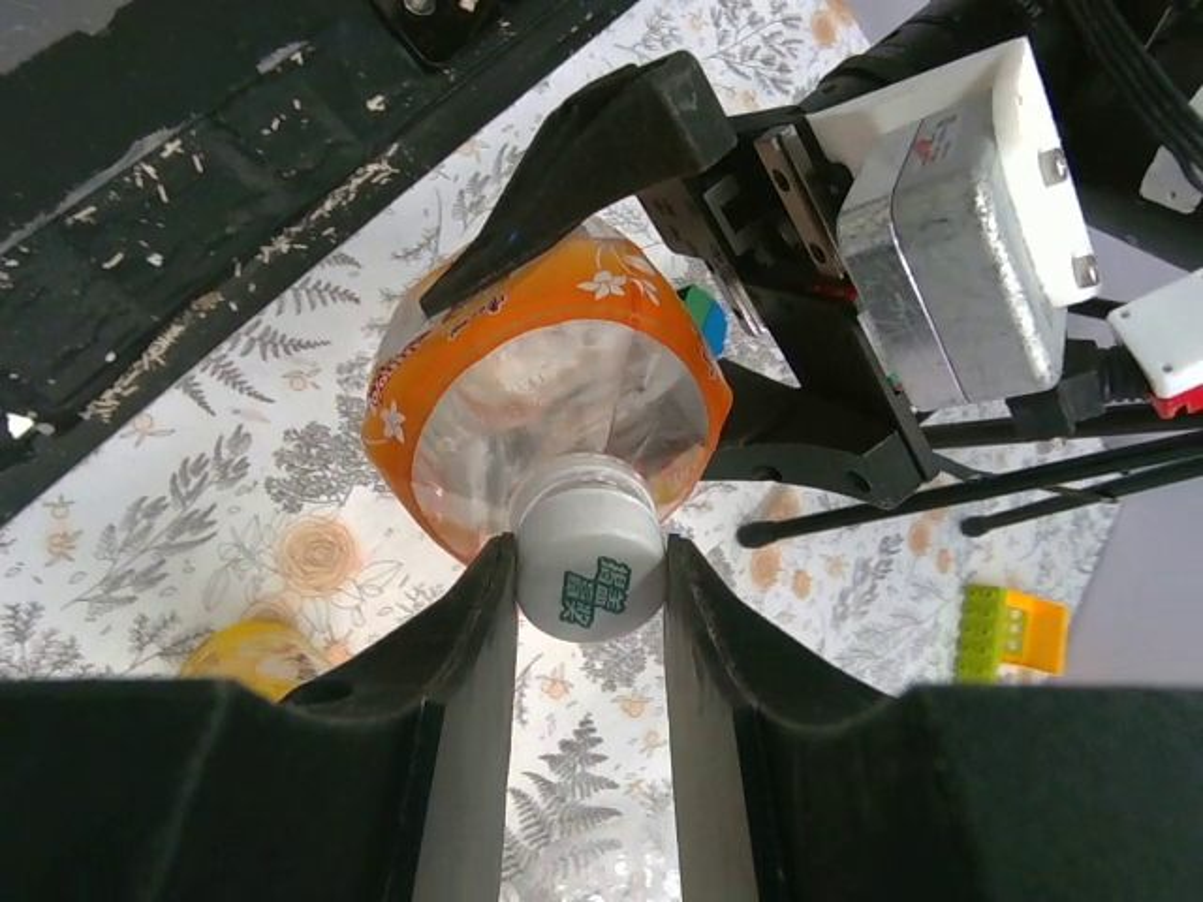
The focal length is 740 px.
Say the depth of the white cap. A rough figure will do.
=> 14 cm.
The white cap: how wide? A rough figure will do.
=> Something like 3 cm.
